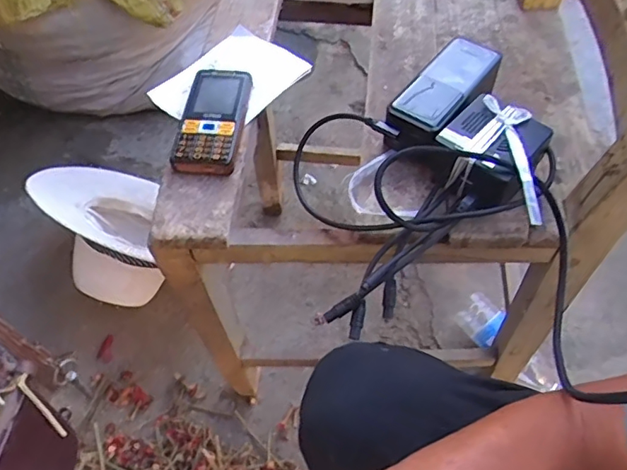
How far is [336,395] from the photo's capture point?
14.52 inches

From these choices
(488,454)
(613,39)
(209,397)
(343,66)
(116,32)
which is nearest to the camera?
(488,454)

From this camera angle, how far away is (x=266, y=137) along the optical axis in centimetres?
84.0

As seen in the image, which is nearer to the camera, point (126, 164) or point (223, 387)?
point (223, 387)

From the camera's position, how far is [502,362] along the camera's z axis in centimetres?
67.9

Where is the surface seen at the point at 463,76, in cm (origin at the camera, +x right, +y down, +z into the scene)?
(13.3, -14.1, 48.4)

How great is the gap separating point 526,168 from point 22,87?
39.91 inches

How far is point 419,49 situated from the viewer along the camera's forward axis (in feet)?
1.892

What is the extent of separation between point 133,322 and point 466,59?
2.130 feet

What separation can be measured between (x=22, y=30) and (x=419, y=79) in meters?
0.744

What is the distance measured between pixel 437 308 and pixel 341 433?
0.563 metres

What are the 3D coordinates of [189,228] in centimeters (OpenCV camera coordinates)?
(-10.7, -0.6, 46.7)

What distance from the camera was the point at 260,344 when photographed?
33.88 inches

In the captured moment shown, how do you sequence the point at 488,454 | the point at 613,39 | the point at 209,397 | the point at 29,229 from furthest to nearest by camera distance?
the point at 29,229 → the point at 209,397 → the point at 613,39 → the point at 488,454

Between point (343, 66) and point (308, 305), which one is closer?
point (308, 305)

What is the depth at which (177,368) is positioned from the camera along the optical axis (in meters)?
0.867

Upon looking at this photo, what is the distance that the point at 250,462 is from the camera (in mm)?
759

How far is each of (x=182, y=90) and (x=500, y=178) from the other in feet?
1.068

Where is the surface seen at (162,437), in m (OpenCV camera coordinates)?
(-0.215, 0.288, 0.779)

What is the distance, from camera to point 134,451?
77.8 cm

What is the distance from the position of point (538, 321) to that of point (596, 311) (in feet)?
1.116

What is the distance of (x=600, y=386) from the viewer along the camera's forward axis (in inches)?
13.65
